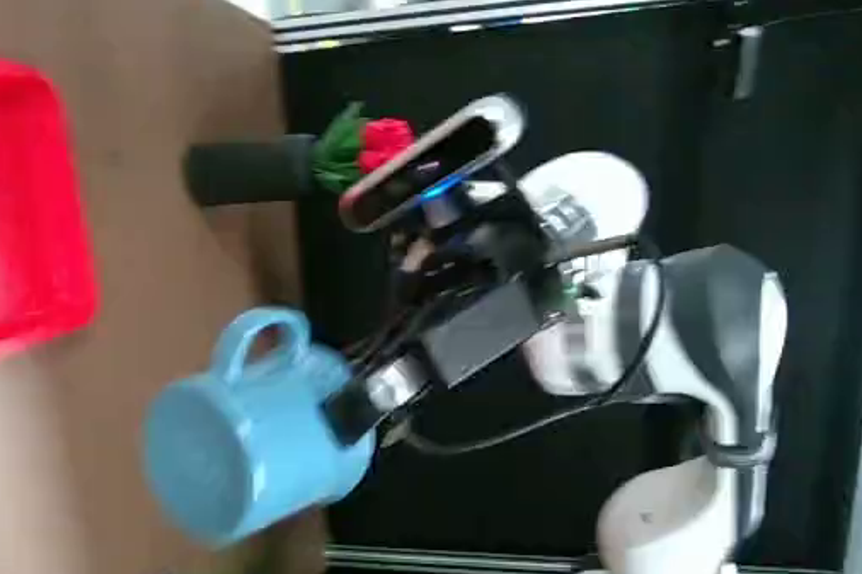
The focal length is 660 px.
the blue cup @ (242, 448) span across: 114 mm
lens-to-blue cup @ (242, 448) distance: 311 mm
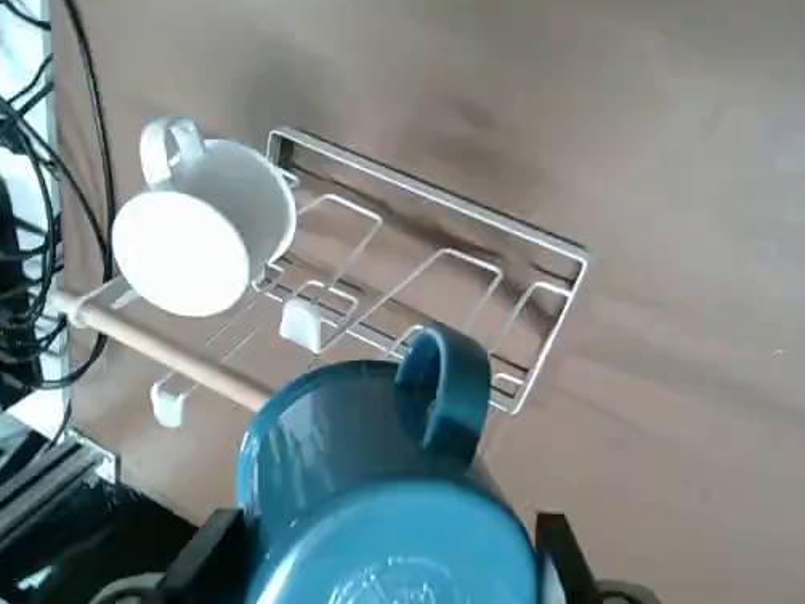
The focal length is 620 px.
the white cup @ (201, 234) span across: 74 mm
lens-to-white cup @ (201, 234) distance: 283 mm
